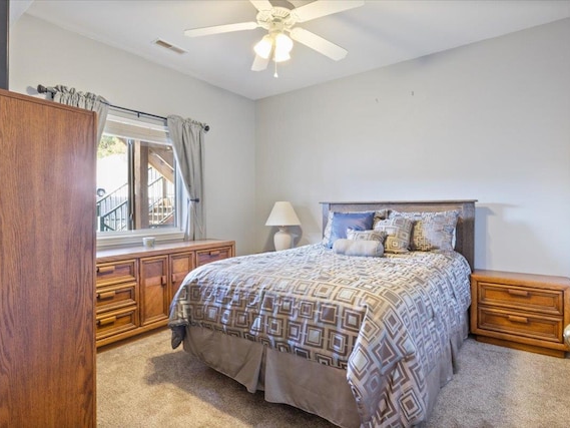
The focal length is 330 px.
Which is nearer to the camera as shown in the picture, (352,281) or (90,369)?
(90,369)

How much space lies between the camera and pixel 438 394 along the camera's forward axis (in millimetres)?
1974

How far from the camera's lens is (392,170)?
3.75 metres

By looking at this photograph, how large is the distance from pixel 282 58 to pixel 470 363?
2.72 metres

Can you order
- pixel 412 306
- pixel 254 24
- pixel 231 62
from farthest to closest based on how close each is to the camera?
pixel 231 62 > pixel 254 24 > pixel 412 306

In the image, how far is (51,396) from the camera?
1.10 meters

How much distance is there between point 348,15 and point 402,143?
1497 millimetres

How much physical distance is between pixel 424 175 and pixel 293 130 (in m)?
1.86

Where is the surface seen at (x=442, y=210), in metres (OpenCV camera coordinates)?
(1.54, -0.03, 3.24)

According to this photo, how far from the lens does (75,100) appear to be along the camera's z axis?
2.88m

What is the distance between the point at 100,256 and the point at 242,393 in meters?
1.62

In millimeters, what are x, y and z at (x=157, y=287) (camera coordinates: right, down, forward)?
(-1200, 689, 3121)

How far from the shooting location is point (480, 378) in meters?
2.21

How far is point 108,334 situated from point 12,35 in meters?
2.49

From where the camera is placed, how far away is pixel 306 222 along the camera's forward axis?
4.44 m

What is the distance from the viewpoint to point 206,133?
13.8ft

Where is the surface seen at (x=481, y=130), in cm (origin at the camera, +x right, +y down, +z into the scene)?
(190, -81, 320)

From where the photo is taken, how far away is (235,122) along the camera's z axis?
4618 mm

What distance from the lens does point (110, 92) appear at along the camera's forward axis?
10.6ft

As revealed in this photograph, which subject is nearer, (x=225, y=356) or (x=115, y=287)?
(x=225, y=356)

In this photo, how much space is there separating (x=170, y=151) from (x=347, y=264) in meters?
2.61

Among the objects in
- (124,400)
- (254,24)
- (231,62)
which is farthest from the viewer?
(231,62)
